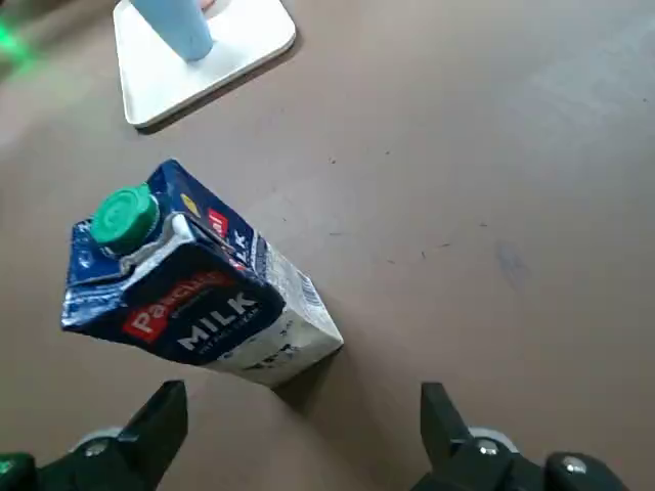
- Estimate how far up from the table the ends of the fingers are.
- I'd estimate 0.161 m.
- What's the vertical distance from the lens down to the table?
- It's 0.315 m up.
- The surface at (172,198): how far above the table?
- It's 0.196 m up.
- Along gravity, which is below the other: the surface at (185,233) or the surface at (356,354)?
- The surface at (356,354) is lower.
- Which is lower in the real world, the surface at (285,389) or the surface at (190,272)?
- The surface at (285,389) is lower.
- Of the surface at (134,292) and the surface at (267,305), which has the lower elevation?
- The surface at (267,305) is lower.
